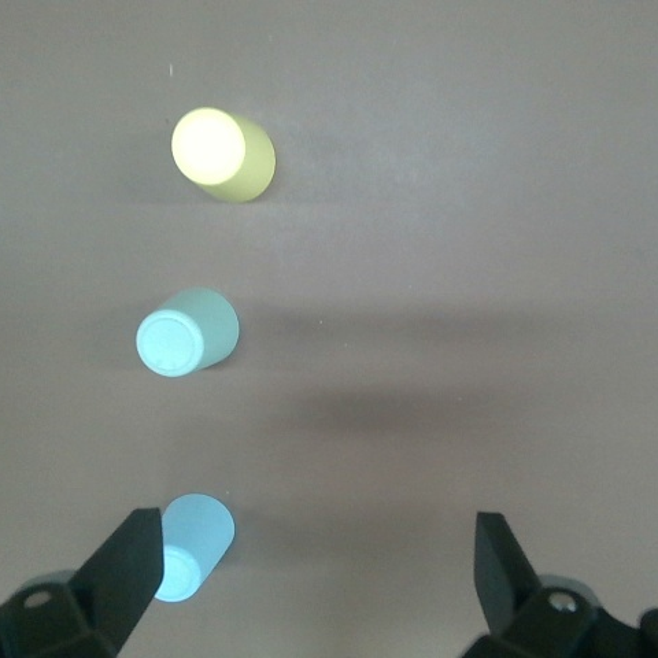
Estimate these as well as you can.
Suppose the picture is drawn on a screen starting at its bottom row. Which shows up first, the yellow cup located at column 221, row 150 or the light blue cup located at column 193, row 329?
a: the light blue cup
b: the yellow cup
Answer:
a
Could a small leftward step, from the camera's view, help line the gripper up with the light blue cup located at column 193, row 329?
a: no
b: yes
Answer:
b
